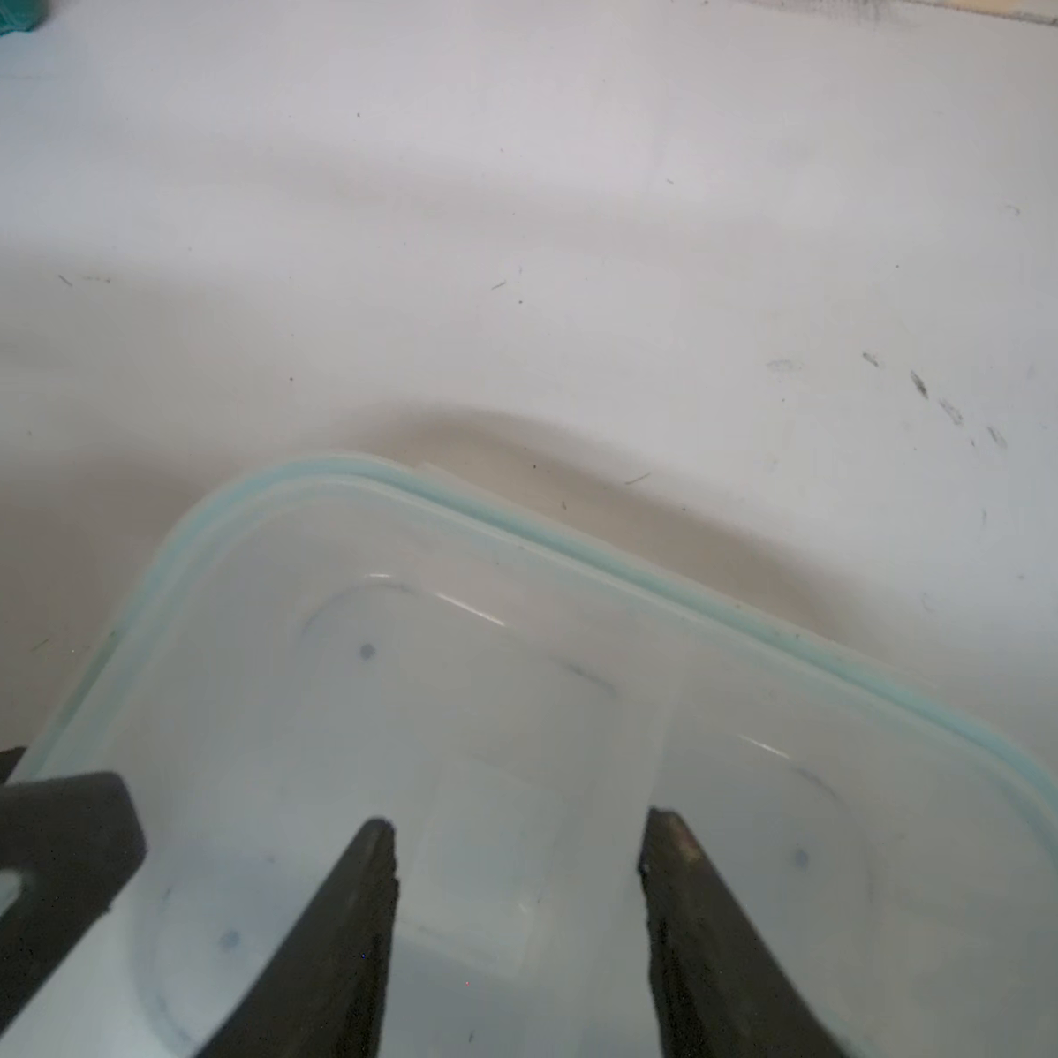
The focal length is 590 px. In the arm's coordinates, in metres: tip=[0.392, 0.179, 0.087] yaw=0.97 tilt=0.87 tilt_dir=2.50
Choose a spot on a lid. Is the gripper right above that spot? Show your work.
Lid: pixel (372, 647)
Where the gripper would land: (500, 830)
Gap right in the picture ≈ -0.040 m
Gap up in the picture ≈ 0.048 m
Picture right, in the arm's axes = (cos(yaw), sin(yaw)) = (cos(0.97), sin(0.97)) = (0.565, 0.825)
Picture up, in the arm's axes = (-sin(yaw), cos(yaw)) = (-0.825, 0.565)
Move = gap right * picture right + gap up * picture up = -0.040 * (0.565, 0.825) + 0.048 * (-0.825, 0.565) = (-0.062, -0.006) m
Goal = tip + move = (0.392, 0.179) + (-0.062, -0.006) = (0.330, 0.173) m
Distance to move = sqrt((-0.062)^2 + (-0.006)^2) = 0.062 m
Lined up (within 0.02 m)? 0.062 >= 0.02, so no
